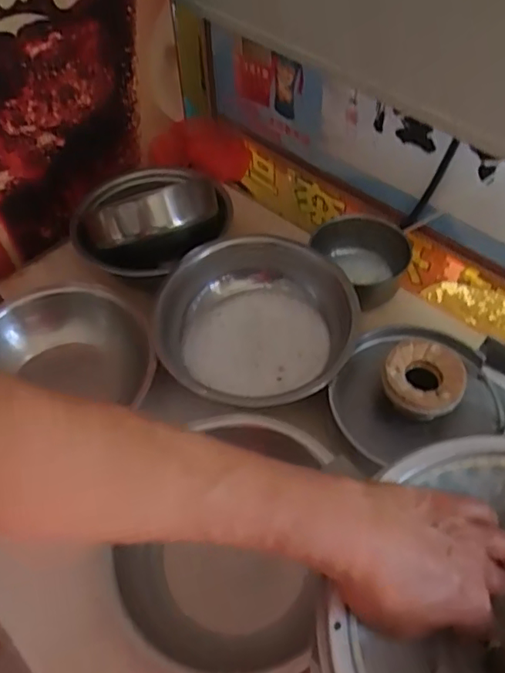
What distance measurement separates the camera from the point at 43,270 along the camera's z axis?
1.118m

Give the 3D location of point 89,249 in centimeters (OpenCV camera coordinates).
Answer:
(-28.1, -15.1, 100.0)

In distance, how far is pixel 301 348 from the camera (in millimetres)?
996

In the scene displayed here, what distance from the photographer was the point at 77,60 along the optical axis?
99.5 centimetres

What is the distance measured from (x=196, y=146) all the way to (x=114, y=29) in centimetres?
29.2

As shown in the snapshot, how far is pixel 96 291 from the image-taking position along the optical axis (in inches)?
38.27

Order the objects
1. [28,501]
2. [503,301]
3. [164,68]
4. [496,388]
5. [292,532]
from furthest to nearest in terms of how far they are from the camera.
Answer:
[164,68] → [503,301] → [496,388] → [292,532] → [28,501]

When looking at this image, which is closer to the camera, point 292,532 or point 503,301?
point 292,532

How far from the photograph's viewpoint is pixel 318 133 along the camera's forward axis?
3.590 ft

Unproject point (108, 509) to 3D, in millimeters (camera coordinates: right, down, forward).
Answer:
(-70, 83, 290)

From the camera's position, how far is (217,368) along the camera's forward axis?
935 mm

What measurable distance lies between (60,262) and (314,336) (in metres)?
0.510

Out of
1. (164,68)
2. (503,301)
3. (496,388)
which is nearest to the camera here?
(496,388)

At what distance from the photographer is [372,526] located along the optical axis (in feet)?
1.082

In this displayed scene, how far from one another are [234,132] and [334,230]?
0.342m

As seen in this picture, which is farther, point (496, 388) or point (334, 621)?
point (496, 388)

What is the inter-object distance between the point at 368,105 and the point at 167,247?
1.347 ft

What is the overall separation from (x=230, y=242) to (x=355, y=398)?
0.336m

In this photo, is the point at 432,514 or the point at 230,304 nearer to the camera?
the point at 432,514

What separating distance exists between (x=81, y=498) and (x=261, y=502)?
9.0 cm

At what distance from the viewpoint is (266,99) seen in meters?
1.176

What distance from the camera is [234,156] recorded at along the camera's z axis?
126.6 centimetres

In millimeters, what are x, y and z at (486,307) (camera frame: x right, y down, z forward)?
(411, -51, 1037)
